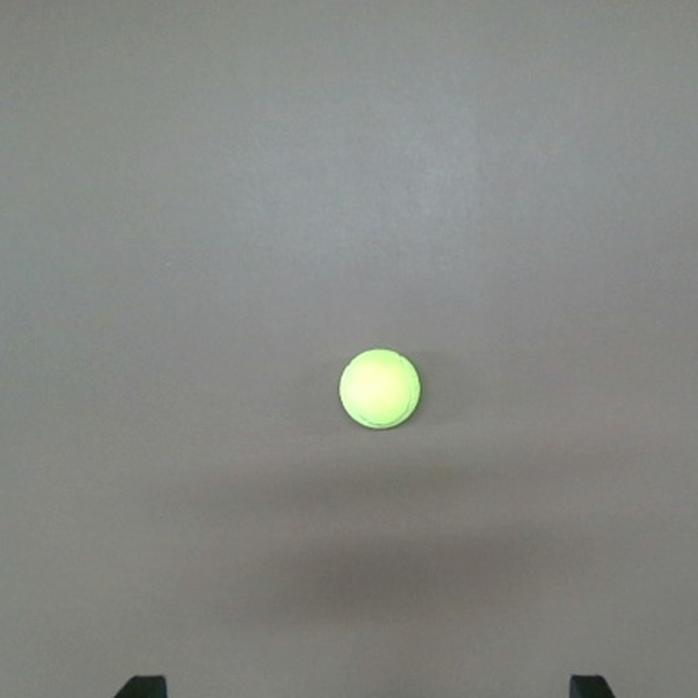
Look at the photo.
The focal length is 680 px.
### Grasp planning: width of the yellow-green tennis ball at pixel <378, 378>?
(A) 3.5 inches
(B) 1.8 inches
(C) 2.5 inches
C

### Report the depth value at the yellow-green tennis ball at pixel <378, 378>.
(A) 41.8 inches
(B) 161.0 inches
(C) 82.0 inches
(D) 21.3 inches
D

